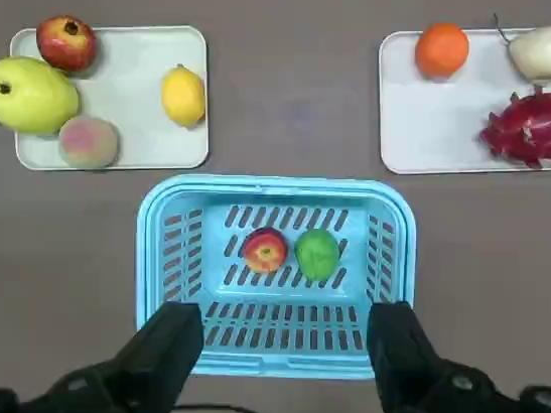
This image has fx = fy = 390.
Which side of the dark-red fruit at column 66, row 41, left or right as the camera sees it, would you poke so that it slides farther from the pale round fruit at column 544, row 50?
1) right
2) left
1

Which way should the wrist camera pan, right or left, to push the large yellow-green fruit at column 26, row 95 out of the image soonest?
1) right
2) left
1

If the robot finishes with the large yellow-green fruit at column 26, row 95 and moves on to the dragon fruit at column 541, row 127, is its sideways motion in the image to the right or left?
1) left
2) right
2

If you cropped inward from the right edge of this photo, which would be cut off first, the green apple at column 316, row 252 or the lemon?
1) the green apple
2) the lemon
1

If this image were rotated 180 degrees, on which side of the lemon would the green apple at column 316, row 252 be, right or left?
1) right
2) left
2

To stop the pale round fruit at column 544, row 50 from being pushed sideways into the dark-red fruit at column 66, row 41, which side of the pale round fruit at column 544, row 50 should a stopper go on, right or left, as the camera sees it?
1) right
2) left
2

